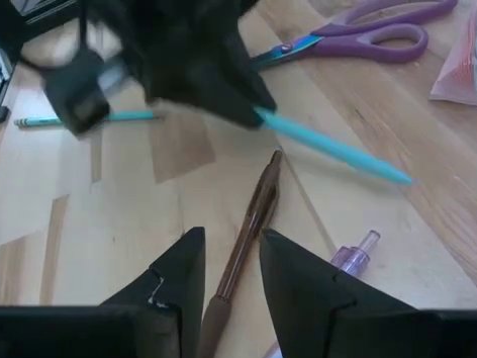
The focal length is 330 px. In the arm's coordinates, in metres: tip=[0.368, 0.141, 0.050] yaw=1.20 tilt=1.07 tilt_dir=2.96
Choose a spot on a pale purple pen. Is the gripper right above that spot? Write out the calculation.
Pale purple pen: at (350, 259)
Spot straight below the gripper: (267, 305)
Gap right in the picture ≈ 0.042 m
Gap up in the picture ≈ 0.016 m
Picture right, in the arm's axes = (cos(yaw), sin(yaw)) = (cos(1.20), sin(1.20)) = (0.362, 0.932)
Picture up, in the arm's axes = (-sin(yaw), cos(yaw)) = (-0.932, 0.362)
Move = gap right * picture right + gap up * picture up = 0.042 * (0.362, 0.932) + 0.016 * (-0.932, 0.362) = (0.000, 0.045) m
Target = tip + move = (0.368, 0.141) + (0.000, 0.045) = (0.368, 0.186) m
Length of the move = sqrt(0.000^2 + 0.045^2) = 0.045 m
Lined up (within 0.02 m)? 0.045 >= 0.02, so no
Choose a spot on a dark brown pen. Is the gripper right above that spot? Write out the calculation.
Dark brown pen: at (260, 210)
Spot straight below the gripper: (267, 305)
Gap right in the picture ≈ 0.002 m
Gap up in the picture ≈ 0.052 m
Picture right, in the arm's axes = (cos(yaw), sin(yaw)) = (cos(1.20), sin(1.20)) = (0.362, 0.932)
Picture up, in the arm's axes = (-sin(yaw), cos(yaw)) = (-0.932, 0.362)
Move = gap right * picture right + gap up * picture up = 0.002 * (0.362, 0.932) + 0.052 * (-0.932, 0.362) = (-0.048, 0.021) m
Target = tip + move = (0.368, 0.141) + (-0.048, 0.021) = (0.320, 0.162) m
Length of the move = sqrt((-0.048)^2 + 0.021^2) = 0.052 m
Lined up (within 0.02 m)? 0.052 >= 0.02, so no
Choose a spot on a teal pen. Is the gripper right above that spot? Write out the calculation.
Teal pen: at (316, 141)
Spot straight below the gripper: (267, 305)
Gap right in the picture ≈ 0.042 m
Gap up in the picture ≈ 0.086 m
Picture right, in the arm's axes = (cos(yaw), sin(yaw)) = (cos(1.20), sin(1.20)) = (0.362, 0.932)
Picture up, in the arm's axes = (-sin(yaw), cos(yaw)) = (-0.932, 0.362)
Move = gap right * picture right + gap up * picture up = 0.042 * (0.362, 0.932) + 0.086 * (-0.932, 0.362) = (-0.065, 0.070) m
Target = tip + move = (0.368, 0.141) + (-0.065, 0.070) = (0.303, 0.211) m
Length of the move = sqrt((-0.065)^2 + 0.070^2) = 0.096 m
Lined up (within 0.02 m)? 0.096 >= 0.02, so no
